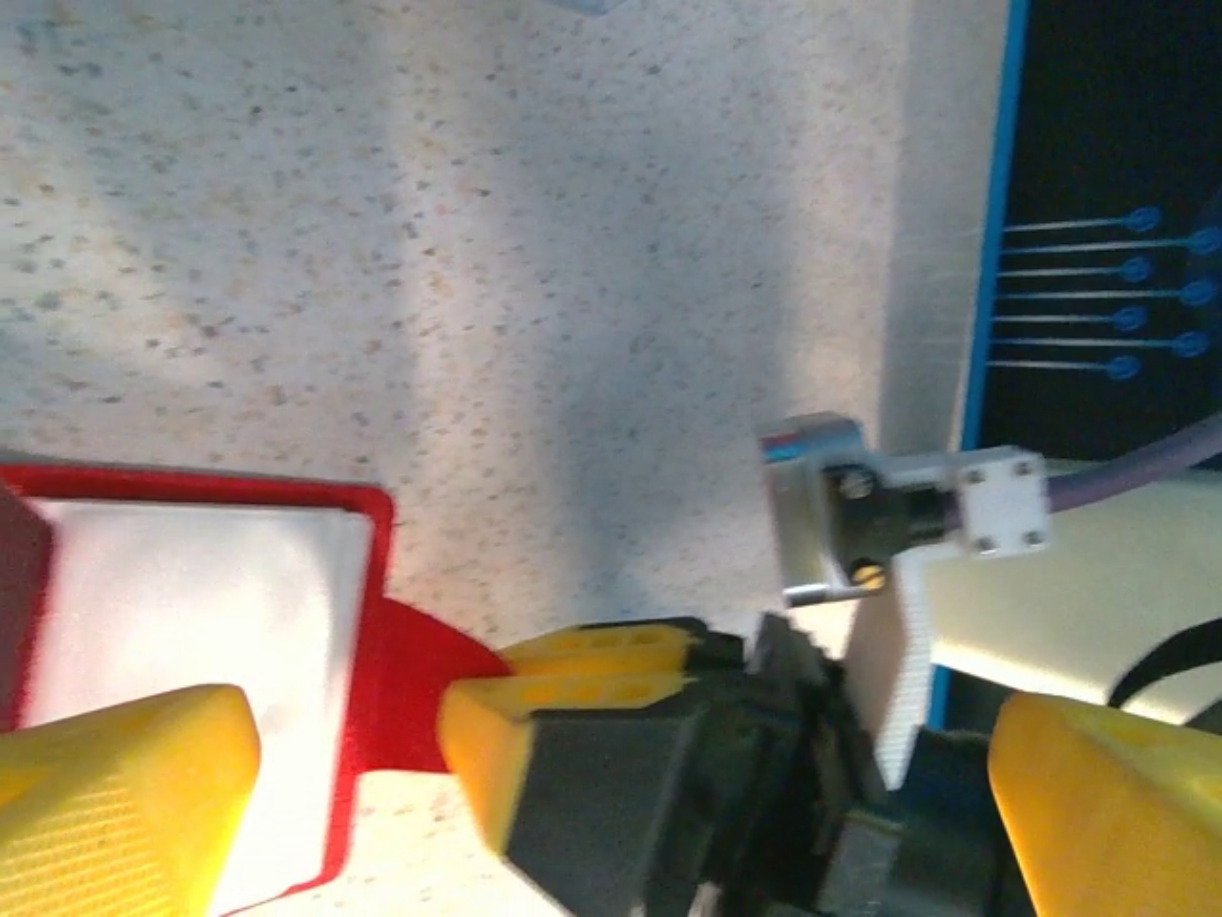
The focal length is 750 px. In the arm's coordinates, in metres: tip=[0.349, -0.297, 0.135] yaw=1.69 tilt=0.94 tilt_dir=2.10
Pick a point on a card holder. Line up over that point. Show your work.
Card holder: at (210, 493)
Going straight down, the gripper lands at: (211, 559)
Error right in the picture: about 0.001 m
Error up in the picture: about 0.015 m
Picture right, in the arm's axes = (cos(yaw), sin(yaw)) = (cos(1.69), sin(1.69)) = (-0.119, 0.993)
Picture up, in the arm's axes = (-sin(yaw), cos(yaw)) = (-0.993, -0.119)
Move = error right * picture right + error up * picture up = 0.001 * (-0.119, 0.993) + 0.015 * (-0.993, -0.119) = (-0.015, -0.001) m
New position = tip + move = (0.349, -0.297) + (-0.015, -0.001) = (0.334, -0.298) m
Length of the move = sqrt((-0.015)^2 + (-0.001)^2) = 0.015 m
Lined up before moving (within 0.02 m)? 0.015 < 0.02, so yes
